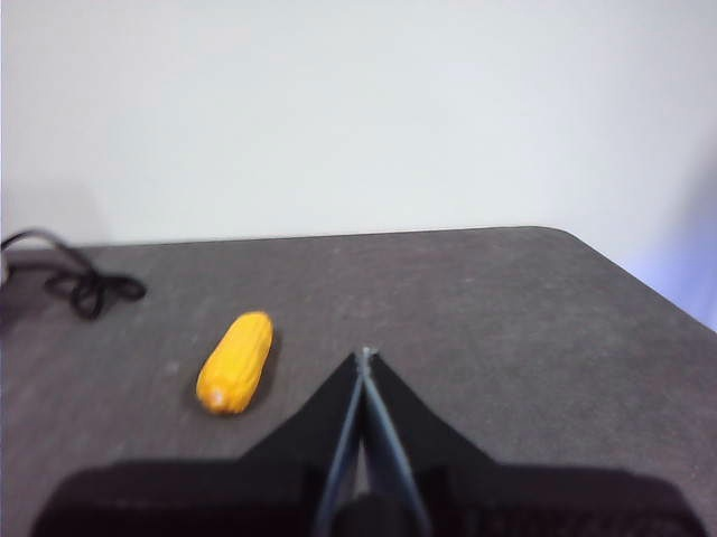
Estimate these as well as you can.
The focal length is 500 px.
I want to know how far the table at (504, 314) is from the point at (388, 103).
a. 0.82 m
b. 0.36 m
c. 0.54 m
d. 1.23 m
b.
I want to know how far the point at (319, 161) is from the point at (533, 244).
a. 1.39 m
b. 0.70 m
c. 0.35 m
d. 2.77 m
c.
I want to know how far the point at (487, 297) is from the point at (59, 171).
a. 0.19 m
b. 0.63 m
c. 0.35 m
b.
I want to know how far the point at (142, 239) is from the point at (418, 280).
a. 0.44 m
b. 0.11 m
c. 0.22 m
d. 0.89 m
a.
